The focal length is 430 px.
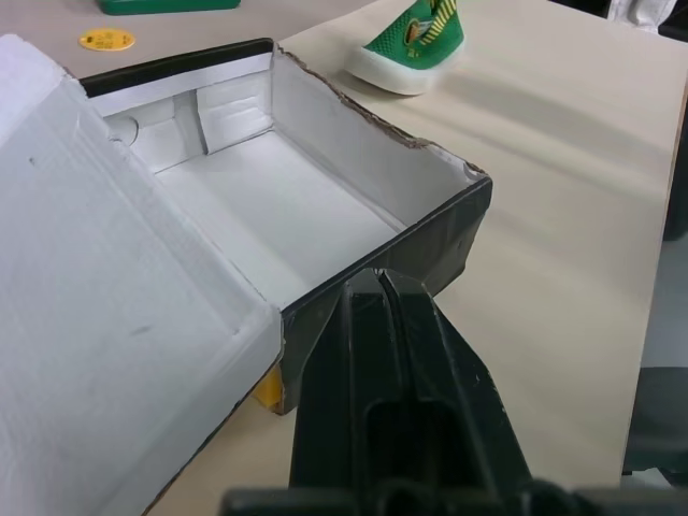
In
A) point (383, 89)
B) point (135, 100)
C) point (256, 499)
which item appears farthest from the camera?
point (383, 89)

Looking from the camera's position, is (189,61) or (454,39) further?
(454,39)

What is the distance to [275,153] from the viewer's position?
289 mm

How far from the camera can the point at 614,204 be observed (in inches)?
12.15

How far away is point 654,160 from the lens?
0.36 m

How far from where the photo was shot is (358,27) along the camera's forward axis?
45.4 centimetres

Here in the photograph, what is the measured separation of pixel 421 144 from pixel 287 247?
90mm

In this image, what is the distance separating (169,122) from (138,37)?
0.672ft

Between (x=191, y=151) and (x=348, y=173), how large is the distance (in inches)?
3.99

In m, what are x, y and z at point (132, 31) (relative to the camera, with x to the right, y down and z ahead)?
(-0.198, -0.213, 0.391)

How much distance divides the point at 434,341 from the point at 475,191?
137 millimetres

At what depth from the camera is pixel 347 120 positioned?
24.1 centimetres

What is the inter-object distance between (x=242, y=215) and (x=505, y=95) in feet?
0.95

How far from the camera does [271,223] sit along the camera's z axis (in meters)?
0.25

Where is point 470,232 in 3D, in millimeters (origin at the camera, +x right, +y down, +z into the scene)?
(62, -13, 209)

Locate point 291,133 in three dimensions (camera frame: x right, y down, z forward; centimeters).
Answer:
(-3.6, -8.6, 29.0)

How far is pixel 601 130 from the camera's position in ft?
1.25

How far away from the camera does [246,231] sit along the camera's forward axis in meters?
0.24

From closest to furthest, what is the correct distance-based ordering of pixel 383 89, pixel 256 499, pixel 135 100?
pixel 256 499, pixel 135 100, pixel 383 89

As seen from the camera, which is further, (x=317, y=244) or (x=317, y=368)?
(x=317, y=244)

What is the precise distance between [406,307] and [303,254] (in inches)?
6.49

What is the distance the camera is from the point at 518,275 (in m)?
0.25

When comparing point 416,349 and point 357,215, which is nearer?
point 416,349
